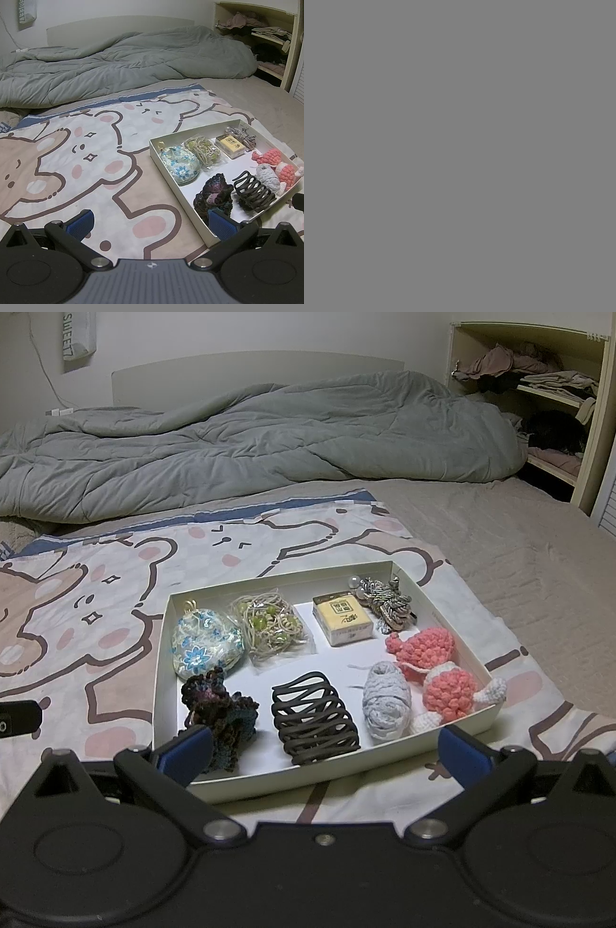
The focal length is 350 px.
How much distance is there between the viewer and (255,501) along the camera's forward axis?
81.6cm

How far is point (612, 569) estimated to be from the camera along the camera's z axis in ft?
1.991

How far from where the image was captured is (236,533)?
0.662 m

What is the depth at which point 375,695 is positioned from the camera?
31.1cm

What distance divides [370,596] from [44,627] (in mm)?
518

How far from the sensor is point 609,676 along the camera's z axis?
371mm

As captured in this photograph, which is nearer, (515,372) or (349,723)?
(349,723)

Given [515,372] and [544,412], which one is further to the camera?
[544,412]

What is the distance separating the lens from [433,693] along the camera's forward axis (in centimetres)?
30.5

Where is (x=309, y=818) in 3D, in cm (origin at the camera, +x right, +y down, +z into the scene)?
(0.0, 16.3, 25.8)

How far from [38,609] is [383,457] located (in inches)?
35.99

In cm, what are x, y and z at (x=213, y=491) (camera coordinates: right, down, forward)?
(-24.1, -32.6, 83.1)

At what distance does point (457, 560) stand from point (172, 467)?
718 millimetres

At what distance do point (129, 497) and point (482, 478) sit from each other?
1.030 m

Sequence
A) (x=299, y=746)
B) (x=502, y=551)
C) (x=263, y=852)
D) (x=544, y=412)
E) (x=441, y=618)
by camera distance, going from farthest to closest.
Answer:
(x=544, y=412) → (x=502, y=551) → (x=441, y=618) → (x=299, y=746) → (x=263, y=852)

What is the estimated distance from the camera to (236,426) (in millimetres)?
960

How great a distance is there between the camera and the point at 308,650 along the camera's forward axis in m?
0.417

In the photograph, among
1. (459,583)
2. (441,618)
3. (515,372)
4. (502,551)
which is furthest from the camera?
(515,372)

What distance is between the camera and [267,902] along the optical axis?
37 millimetres

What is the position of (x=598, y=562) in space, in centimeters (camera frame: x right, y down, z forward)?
(68.9, -15.2, 62.6)

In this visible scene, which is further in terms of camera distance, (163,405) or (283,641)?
(163,405)
